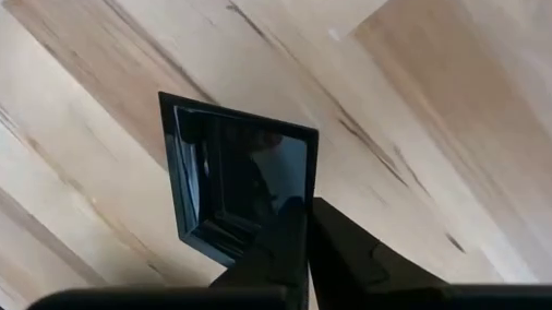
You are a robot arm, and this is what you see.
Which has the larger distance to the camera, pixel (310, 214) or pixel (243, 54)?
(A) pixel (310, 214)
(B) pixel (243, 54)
(B) pixel (243, 54)

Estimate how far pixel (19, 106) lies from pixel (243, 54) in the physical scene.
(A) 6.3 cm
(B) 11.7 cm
(B) 11.7 cm

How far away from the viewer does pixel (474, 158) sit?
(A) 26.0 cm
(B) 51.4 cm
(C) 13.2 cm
(C) 13.2 cm

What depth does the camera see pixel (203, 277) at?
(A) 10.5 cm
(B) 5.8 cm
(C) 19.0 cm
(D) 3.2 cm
(C) 19.0 cm

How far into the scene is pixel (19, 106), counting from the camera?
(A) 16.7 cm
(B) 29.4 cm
(A) 16.7 cm

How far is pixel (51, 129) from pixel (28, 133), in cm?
1.5 cm.

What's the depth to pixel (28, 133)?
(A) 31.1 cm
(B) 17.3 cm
(B) 17.3 cm

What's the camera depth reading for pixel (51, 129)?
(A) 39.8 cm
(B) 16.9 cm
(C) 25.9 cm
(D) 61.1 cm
(B) 16.9 cm

